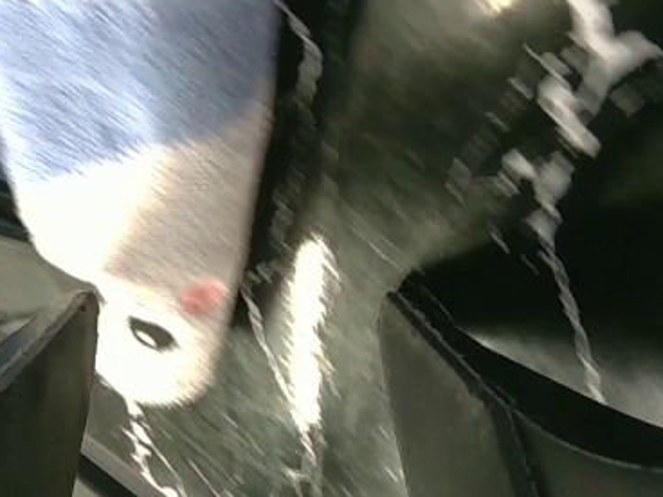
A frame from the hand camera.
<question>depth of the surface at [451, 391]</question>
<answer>10.5 centimeters</answer>
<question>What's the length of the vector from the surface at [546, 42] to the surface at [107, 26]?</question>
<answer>6.8 centimeters</answer>
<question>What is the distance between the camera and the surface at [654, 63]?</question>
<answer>10.3 centimeters</answer>
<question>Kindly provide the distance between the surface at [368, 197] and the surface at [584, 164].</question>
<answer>4.3 centimeters</answer>
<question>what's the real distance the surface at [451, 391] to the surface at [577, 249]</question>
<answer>3.7 centimeters</answer>
